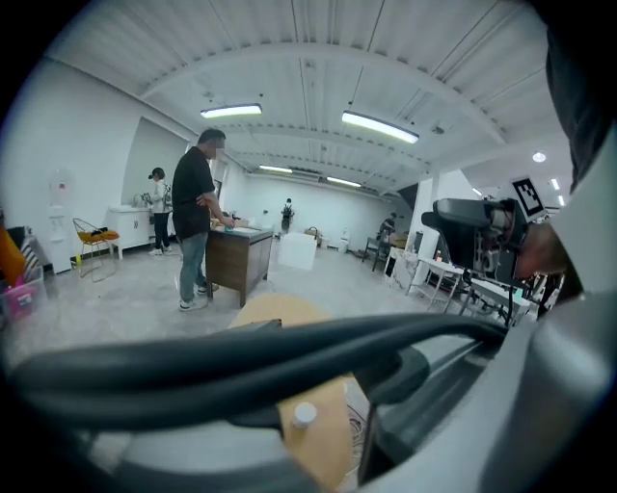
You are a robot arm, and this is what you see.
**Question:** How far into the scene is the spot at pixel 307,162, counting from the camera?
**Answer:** around 4.2 m

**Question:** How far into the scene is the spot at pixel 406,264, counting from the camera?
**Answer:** around 2.7 m

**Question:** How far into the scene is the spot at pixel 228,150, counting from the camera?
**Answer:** around 3.7 m

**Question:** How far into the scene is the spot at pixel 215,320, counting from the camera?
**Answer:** around 1.1 m

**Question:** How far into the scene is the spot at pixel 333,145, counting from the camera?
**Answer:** around 3.0 m

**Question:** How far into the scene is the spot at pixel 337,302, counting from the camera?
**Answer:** around 1.9 m

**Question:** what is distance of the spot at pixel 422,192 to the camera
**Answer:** around 3.0 m

